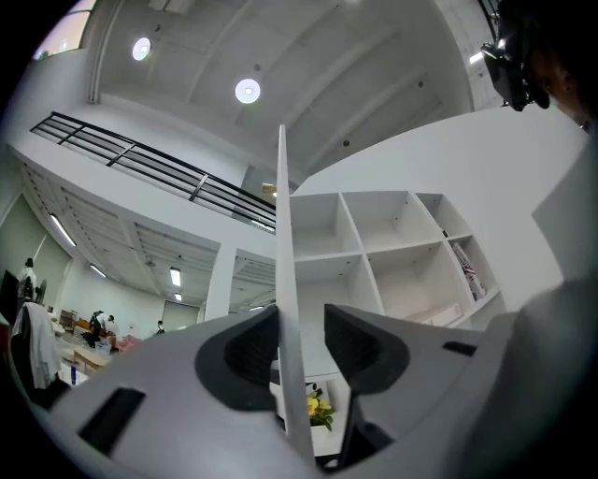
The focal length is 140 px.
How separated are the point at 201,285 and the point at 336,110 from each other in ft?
19.928

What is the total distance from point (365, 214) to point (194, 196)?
228.8cm

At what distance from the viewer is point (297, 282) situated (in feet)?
2.002

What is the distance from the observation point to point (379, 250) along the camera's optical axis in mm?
449

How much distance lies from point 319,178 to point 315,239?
68.04 inches

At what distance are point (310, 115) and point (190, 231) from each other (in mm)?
4077

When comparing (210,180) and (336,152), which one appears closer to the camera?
(210,180)

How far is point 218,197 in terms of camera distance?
84.44 inches

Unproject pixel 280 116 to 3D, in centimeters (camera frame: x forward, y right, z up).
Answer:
(294.2, -51.0, 315.5)

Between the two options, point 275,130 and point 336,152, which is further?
point 336,152

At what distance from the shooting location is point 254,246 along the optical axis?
1.954 meters

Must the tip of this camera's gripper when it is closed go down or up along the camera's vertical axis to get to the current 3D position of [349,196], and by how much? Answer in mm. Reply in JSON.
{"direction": "up", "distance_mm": 254}

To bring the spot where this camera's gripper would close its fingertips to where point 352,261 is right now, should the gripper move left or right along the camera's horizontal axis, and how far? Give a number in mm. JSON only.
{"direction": "right", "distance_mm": 178}

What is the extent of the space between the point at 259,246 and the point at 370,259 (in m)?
1.739

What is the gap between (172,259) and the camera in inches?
87.23

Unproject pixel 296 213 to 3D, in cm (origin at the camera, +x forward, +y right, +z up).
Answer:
(70.6, -2.0, 12.8)

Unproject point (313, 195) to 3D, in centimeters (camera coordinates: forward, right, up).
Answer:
(62.4, 5.8, 19.6)

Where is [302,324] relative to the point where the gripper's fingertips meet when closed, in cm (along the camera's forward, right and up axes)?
(41.9, -0.1, -29.6)

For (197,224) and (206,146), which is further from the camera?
(206,146)

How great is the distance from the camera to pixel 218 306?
135.6cm

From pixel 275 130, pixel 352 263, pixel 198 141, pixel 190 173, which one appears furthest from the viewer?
pixel 275 130

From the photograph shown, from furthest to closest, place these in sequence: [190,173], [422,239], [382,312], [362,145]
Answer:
[362,145], [190,173], [422,239], [382,312]

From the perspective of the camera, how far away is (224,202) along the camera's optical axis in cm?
222.8

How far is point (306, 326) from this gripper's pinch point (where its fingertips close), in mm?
512

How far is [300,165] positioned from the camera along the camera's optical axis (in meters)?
4.333

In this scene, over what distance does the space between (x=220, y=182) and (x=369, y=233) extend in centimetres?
258.4

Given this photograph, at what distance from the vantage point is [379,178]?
120.6 centimetres
